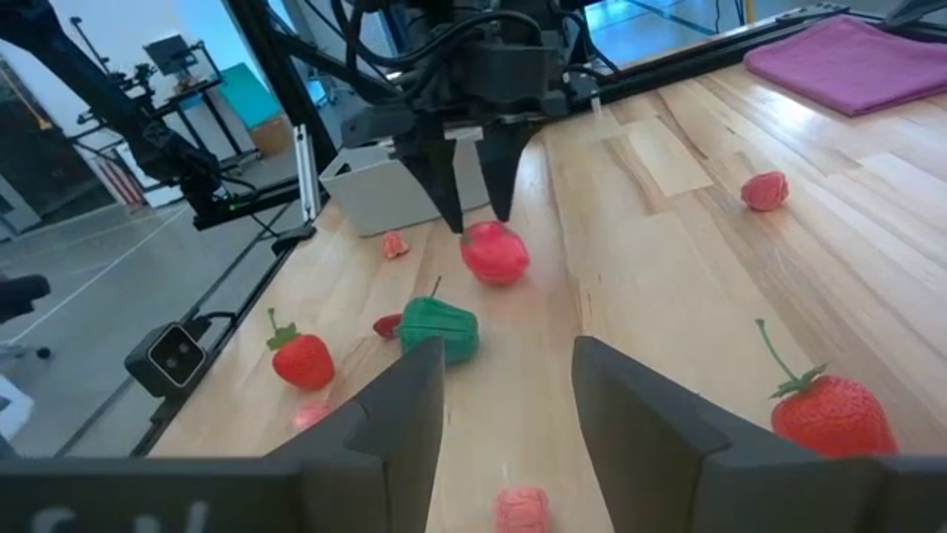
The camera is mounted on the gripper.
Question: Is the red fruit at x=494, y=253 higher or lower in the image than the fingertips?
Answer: higher

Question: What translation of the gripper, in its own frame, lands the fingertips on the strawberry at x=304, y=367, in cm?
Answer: left 13.3 cm, down 13.4 cm and forward 20.6 cm

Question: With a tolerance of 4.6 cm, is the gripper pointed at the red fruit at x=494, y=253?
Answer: no

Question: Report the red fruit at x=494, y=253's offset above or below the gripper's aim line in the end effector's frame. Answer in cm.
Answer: down 6.4 cm

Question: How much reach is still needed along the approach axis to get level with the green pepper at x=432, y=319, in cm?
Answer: 18.8 cm

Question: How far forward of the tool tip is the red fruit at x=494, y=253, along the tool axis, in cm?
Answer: 25.8 cm

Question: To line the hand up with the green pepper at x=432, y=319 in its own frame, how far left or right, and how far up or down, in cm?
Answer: left 3.6 cm and down 8.5 cm

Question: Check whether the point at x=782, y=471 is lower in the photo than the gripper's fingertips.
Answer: yes

